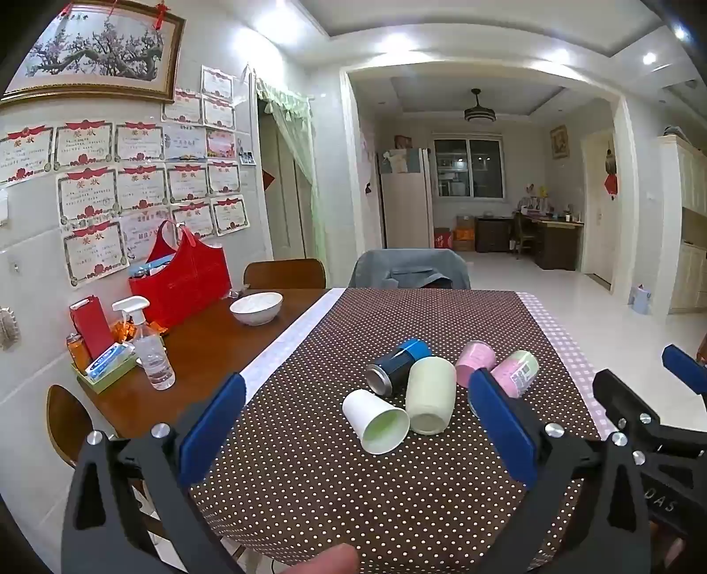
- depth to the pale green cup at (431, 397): 34.0 centimetres
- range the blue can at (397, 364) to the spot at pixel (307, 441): 19.1 centimetres
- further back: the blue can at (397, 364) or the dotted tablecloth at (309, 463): the blue can
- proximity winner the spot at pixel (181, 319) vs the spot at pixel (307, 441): the spot at pixel (307, 441)
